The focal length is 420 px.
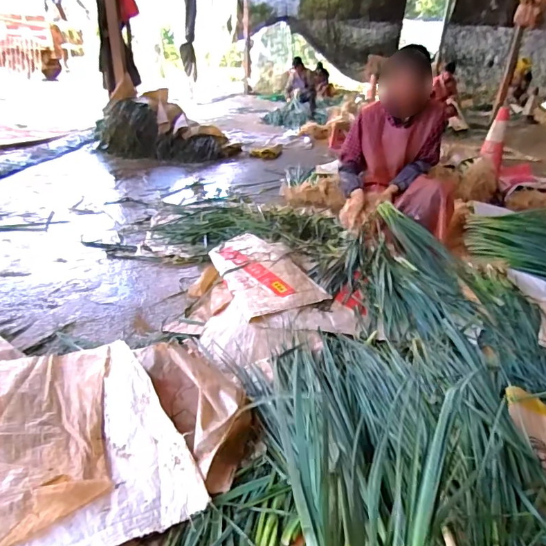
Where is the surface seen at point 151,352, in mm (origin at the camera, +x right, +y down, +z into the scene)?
(-302, 198, 1045)

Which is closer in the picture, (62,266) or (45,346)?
(45,346)

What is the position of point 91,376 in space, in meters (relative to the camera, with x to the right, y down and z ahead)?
(-0.439, 0.249, 1.012)

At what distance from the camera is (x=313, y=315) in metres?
1.385

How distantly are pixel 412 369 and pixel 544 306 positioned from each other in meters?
0.944

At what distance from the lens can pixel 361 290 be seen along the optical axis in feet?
5.172

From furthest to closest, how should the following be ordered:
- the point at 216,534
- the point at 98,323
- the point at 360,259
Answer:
the point at 360,259, the point at 98,323, the point at 216,534

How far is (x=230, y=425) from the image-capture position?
0.896 metres

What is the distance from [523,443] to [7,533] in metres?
1.000

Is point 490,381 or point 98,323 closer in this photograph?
point 490,381

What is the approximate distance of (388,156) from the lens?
200.7 centimetres

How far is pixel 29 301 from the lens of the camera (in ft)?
5.293

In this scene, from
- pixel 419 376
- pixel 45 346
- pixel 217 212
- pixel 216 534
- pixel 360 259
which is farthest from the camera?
pixel 217 212

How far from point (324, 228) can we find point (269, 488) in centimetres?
157.1

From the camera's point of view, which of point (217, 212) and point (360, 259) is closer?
point (360, 259)

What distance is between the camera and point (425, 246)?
1761 millimetres

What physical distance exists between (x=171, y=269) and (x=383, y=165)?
3.565 ft

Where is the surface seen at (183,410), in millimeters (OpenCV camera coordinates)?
(-220, 338, 1028)

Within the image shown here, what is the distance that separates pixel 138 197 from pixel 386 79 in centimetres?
168.6

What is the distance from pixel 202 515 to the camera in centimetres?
78.7

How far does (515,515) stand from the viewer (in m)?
0.680

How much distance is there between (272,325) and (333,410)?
1.315 ft

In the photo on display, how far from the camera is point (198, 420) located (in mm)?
910
